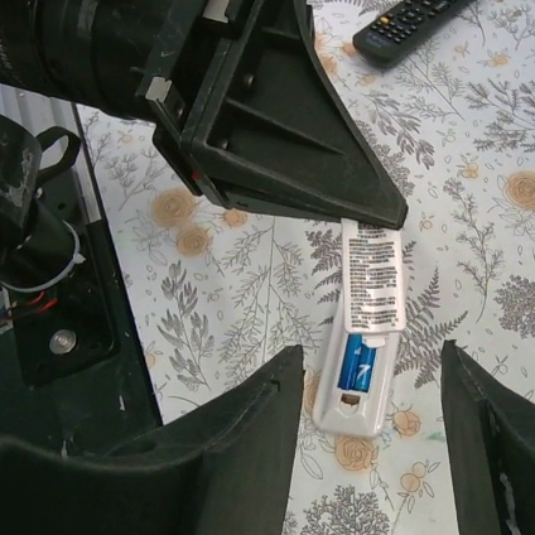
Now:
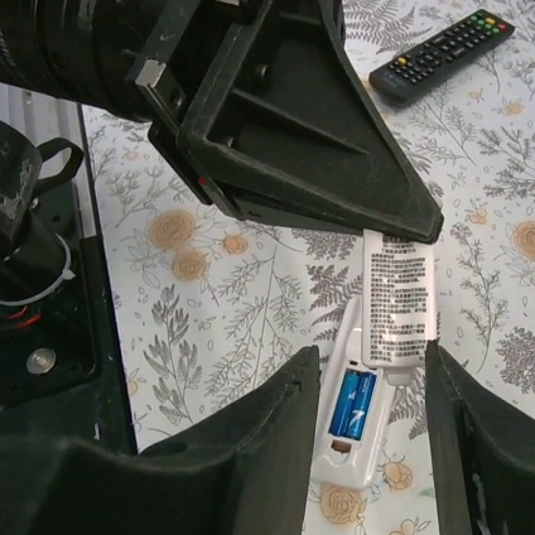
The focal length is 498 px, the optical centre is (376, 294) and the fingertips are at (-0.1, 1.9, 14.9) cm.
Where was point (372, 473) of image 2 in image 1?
[382, 422]
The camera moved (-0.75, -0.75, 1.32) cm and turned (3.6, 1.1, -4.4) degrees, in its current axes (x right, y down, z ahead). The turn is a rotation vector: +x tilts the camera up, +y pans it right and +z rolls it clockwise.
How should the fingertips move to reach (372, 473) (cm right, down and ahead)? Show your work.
Match in image 1: (382, 422)
Lens distortion: small, but the parallax is too slight for a reliable depth
Estimated depth ≈ 30.8 cm
Right of the camera = (x - centre x) × depth / focal length = (372 - 376) × 30.8 / 498 = -0.2 cm
Down from the camera = (y - centre y) × depth / focal length = (473 - 294) × 30.8 / 498 = 11.1 cm
From the fingertips = (right, down, depth) - fingertips = (-0.2, 11.1, 30.8) - (-0.1, 1.9, 14.9) = (-0.1, 9.2, 15.9) cm
Between the fingers? no
